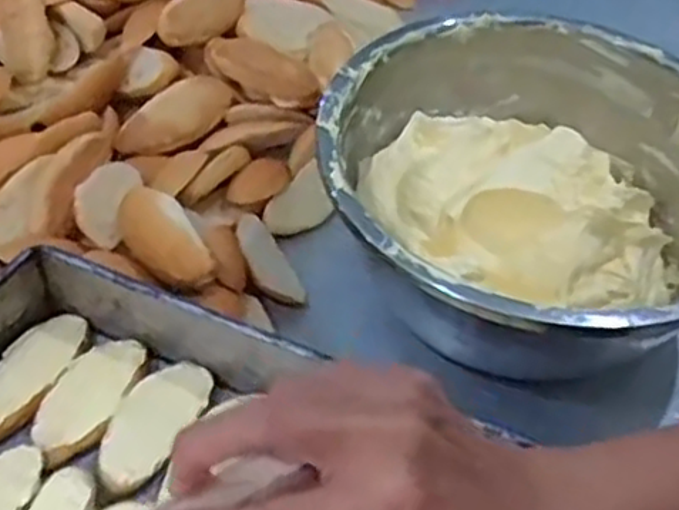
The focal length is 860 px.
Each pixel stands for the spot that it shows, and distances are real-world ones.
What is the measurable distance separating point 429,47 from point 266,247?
19.1 cm

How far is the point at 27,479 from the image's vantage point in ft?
1.562

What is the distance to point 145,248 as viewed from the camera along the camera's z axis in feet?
1.768

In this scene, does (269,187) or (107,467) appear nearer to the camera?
(107,467)

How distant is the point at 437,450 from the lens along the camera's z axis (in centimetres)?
29.8

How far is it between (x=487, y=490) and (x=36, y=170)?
0.398m

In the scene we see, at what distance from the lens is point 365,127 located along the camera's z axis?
0.611 meters

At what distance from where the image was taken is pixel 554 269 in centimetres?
53.8

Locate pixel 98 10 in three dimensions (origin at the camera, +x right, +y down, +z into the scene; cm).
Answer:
(-18.9, -19.3, 68.0)

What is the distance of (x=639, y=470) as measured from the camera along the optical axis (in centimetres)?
33.3

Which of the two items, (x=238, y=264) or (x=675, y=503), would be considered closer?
(x=675, y=503)

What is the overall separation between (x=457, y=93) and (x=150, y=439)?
0.345 meters

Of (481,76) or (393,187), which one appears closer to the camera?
(393,187)

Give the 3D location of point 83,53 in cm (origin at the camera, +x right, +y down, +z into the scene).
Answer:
(-20.6, -16.2, 69.6)

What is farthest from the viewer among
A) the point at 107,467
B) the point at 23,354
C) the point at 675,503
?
the point at 23,354

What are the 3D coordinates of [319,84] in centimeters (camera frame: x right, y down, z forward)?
(-1.5, -13.0, 65.1)

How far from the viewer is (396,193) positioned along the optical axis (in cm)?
57.4

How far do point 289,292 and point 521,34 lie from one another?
259mm

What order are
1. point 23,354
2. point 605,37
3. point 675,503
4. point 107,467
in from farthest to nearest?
1. point 605,37
2. point 23,354
3. point 107,467
4. point 675,503

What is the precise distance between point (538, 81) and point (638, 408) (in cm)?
25.7

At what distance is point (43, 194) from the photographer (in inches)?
22.32

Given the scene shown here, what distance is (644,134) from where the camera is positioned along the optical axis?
0.635m

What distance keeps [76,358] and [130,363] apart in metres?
0.033
